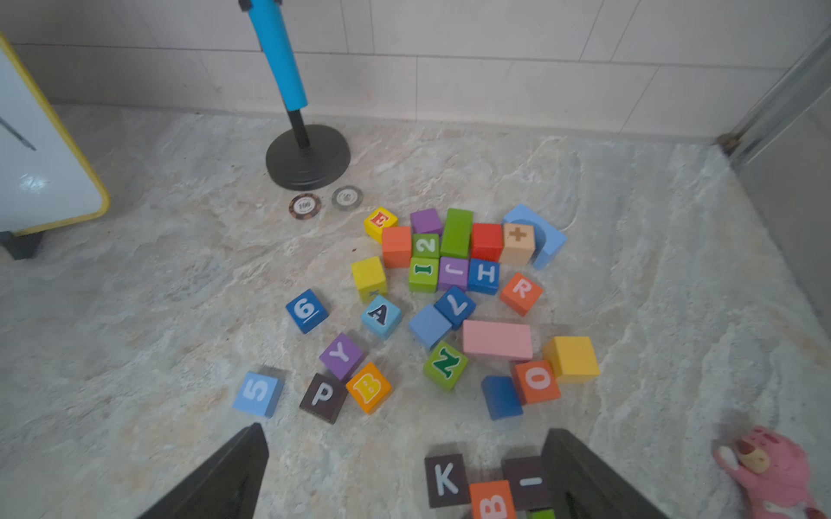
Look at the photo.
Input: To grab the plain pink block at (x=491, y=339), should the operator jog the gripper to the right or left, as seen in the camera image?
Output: right
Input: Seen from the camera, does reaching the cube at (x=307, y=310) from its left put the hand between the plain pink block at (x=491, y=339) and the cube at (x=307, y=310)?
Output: no
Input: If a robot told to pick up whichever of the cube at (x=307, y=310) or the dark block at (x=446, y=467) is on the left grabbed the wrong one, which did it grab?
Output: the dark block
